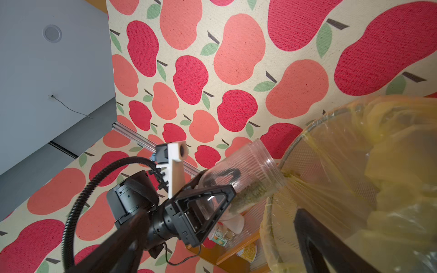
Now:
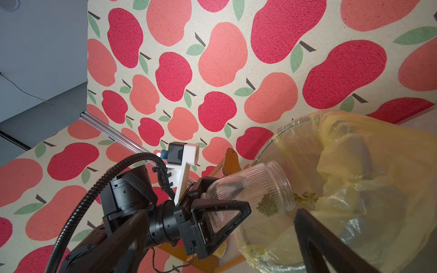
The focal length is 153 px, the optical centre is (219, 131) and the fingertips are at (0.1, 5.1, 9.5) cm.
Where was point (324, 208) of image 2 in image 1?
[381, 227]
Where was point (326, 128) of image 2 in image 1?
[375, 120]
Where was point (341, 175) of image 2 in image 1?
[407, 184]
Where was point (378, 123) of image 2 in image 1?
out of view
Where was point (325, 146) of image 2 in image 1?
[375, 143]
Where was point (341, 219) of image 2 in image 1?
[414, 249]
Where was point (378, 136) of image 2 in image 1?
out of view
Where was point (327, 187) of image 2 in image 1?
[384, 197]
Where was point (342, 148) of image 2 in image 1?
[404, 146]
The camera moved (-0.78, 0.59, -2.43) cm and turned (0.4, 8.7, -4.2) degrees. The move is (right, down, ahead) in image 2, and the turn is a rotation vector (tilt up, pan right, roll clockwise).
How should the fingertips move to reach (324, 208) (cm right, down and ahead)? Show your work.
Same point in image 1: (381, 227)
Lens distortion: small
With the camera's turn undone = (381, 227) rotated by (-0.4, -8.7, 4.2) degrees = (333, 226)
Parallax in y = 226 - 208 = 18 px
Pixels from centre = 226 - 131 = 95 px
Depth = (focal length · move down - pixels from centre · move ahead) / parallax = (153 · 0.59 - 95 · (-2.43)) / 18 = (90.27 - (-230.85)) / 18 = 321.12 / 18 = 17.8 cm
Right of the camera ≈ 12.2 cm
Down from the camera ≈ 8.3 cm
From the fingertips = (right, down, depth) - fingertips = (12.2, 8.3, 17.8) - (0.1, 5.1, 9.5) = (12.1, 3.2, 8.3) cm
Is that point where the fingertips would close? no
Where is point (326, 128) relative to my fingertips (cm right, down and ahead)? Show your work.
Same point in image 1: (375, 120)
Lens distortion: small
With the camera's turn undone = (375, 120) rotated by (-0.4, -8.7, 4.2) degrees = (334, 132)
Parallax in x = 334 - 326 = 8 px, too small to triangulate
Estimated depth ≈ 21.6 cm
Right of the camera = (x - centre x) · depth / focal length = (326 - 219) · 21.6 / 153 = 15.1 cm
Down from the camera = (y - centre y) · depth / focal length = (128 - 131) · 21.6 / 153 = -0.4 cm
From the fingertips = (right, down, depth) - fingertips = (15.1, -0.4, 21.6) - (0.1, 5.1, 9.5) = (15.0, -5.5, 12.1) cm
Is that point where the fingertips would close? no
